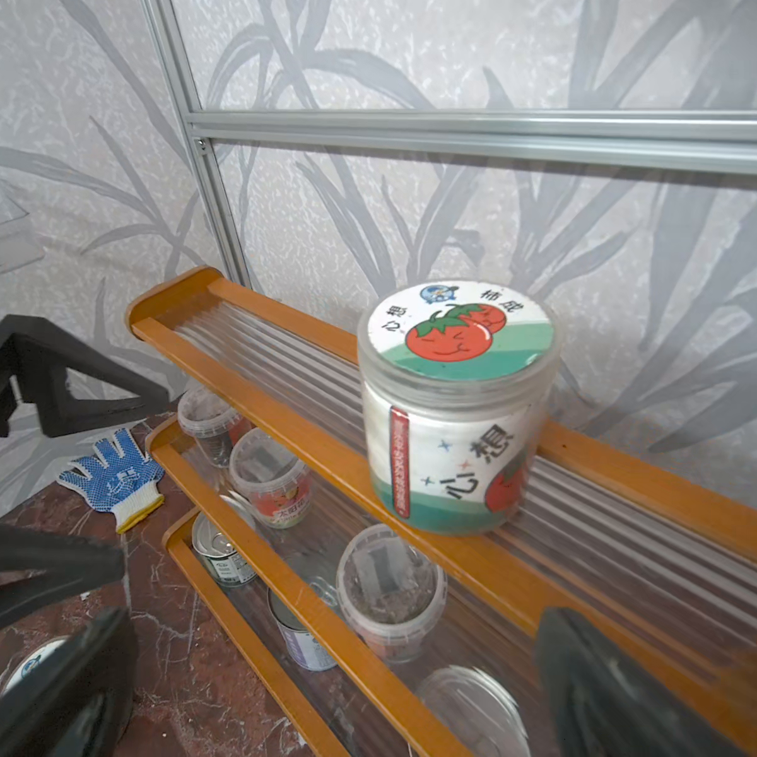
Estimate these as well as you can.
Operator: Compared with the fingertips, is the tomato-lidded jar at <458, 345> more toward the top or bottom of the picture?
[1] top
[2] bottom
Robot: [1]
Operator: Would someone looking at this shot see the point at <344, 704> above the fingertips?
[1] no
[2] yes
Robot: [1]
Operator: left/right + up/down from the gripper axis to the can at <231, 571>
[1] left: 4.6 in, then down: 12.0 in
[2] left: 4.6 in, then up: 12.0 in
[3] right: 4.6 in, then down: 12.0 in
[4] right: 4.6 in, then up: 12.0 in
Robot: [1]
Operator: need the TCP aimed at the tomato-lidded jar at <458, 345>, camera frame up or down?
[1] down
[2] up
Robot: [2]
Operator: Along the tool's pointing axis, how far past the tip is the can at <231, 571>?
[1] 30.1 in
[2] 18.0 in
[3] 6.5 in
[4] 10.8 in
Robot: [4]
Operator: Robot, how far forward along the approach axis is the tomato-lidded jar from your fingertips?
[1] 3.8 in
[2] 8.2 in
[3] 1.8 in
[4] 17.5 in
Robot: [1]
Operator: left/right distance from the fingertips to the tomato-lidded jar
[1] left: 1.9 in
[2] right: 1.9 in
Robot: [2]
